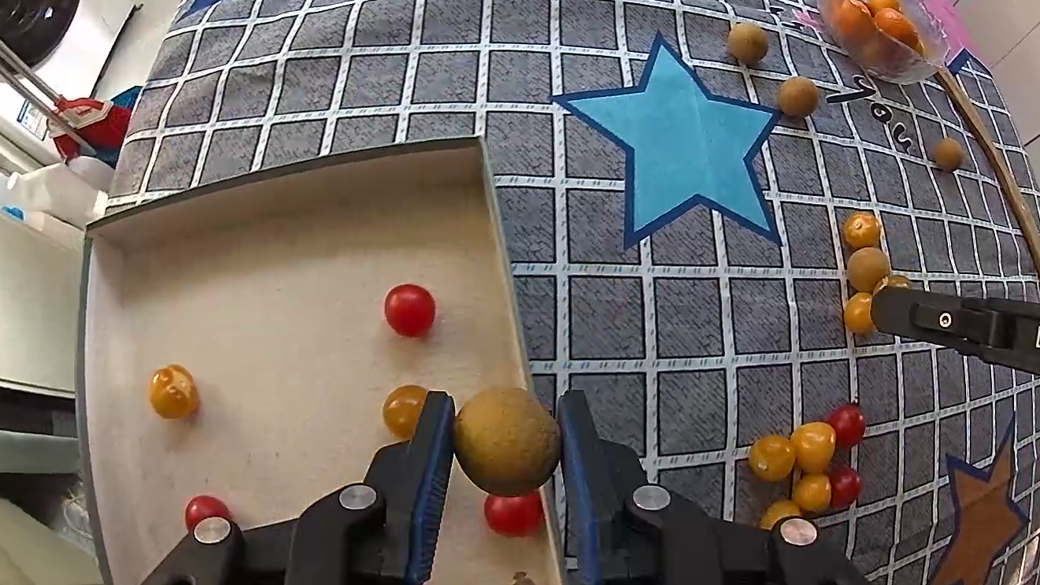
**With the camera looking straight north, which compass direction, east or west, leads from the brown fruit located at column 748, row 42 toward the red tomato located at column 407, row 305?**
west

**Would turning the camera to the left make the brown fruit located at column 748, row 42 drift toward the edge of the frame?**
yes

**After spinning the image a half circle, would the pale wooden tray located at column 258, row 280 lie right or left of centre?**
right

